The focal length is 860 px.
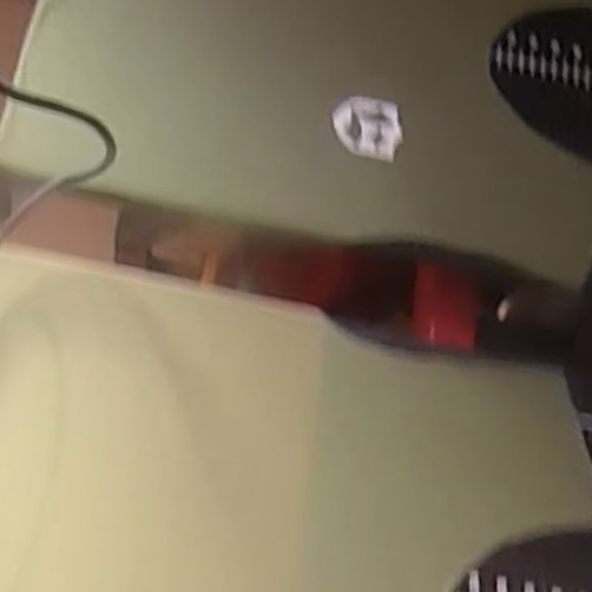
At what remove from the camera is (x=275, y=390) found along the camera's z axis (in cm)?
64.5

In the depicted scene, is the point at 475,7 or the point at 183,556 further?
the point at 475,7

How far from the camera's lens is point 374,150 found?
2.393ft

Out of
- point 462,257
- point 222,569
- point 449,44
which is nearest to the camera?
point 222,569

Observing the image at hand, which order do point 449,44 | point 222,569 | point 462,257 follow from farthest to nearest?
1. point 449,44
2. point 462,257
3. point 222,569

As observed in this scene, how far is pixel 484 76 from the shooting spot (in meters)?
0.780

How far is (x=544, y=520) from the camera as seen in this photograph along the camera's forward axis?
62.7 centimetres

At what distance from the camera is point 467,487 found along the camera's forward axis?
62.4cm

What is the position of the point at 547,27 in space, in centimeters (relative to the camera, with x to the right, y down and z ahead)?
(21.6, -23.3, 79.9)

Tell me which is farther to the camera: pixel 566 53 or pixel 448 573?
pixel 566 53

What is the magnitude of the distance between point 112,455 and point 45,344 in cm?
9.7

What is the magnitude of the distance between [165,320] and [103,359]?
5.6 centimetres

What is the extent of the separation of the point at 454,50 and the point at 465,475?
14.83 inches

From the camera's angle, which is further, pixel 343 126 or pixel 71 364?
pixel 343 126

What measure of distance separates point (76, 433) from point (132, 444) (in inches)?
1.69

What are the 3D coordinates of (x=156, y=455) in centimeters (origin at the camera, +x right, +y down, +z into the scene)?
(-10.5, 12.0, 62.8)

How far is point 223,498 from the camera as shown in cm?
62.2

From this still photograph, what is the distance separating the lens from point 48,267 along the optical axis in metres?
0.632

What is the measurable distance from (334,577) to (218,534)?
8.7cm

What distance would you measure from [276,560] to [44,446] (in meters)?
0.188

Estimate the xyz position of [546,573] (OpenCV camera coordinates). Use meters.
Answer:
(0.175, 0.197, 0.623)

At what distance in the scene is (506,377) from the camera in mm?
654

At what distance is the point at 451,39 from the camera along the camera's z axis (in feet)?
2.577
